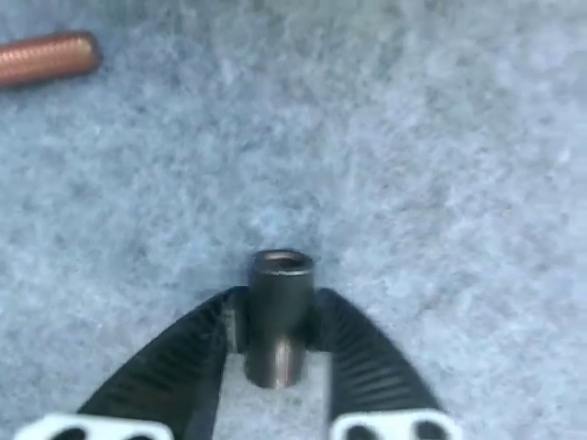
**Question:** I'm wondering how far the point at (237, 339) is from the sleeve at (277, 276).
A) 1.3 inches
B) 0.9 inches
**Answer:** B

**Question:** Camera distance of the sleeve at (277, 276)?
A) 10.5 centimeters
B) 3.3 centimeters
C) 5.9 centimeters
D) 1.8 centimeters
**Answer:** A

